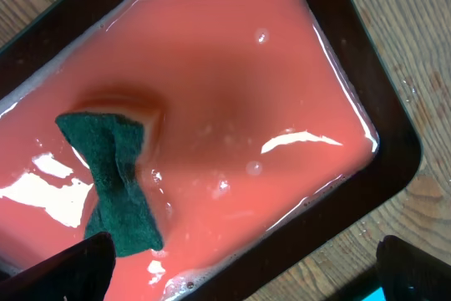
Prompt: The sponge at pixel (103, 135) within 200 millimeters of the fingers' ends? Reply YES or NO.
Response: YES.

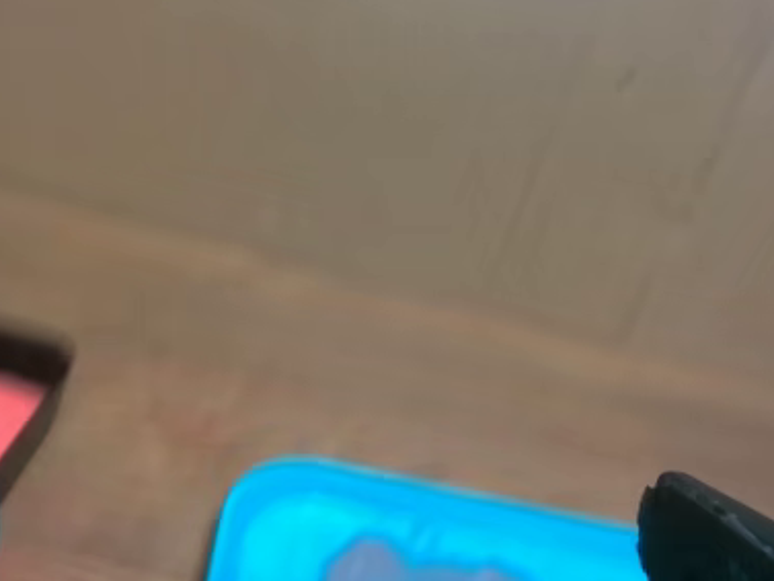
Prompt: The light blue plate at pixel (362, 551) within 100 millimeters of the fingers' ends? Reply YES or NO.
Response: NO.

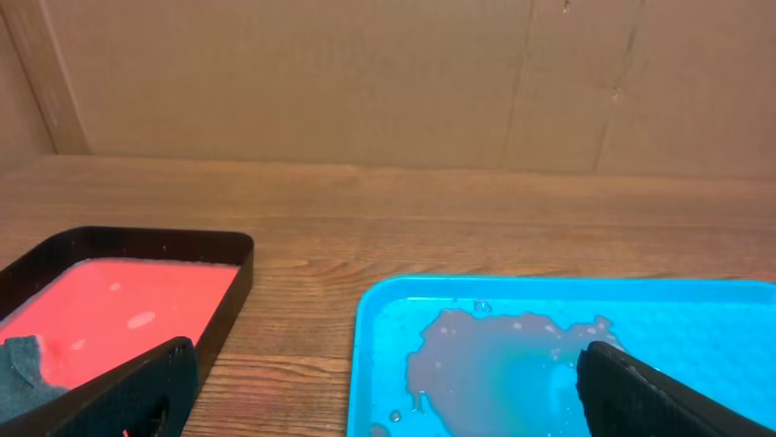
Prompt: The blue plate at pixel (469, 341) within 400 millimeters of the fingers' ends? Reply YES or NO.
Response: YES.

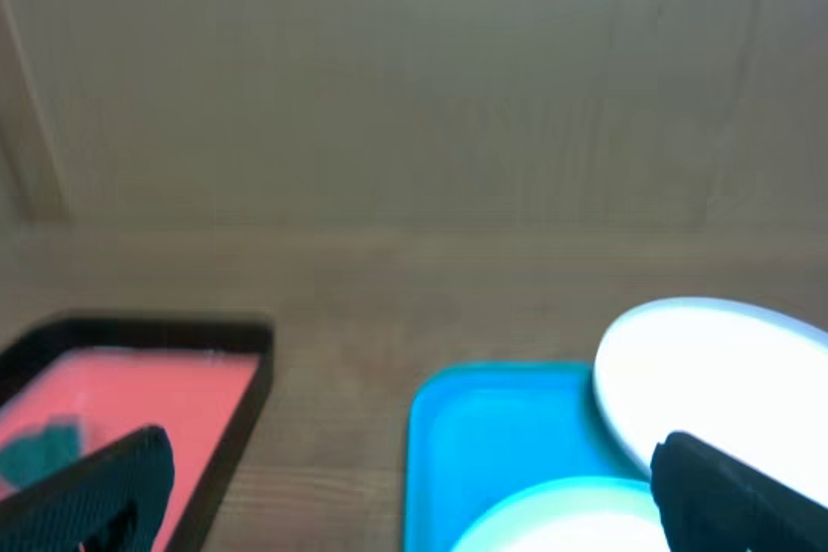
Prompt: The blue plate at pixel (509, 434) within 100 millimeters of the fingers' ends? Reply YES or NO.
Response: NO.

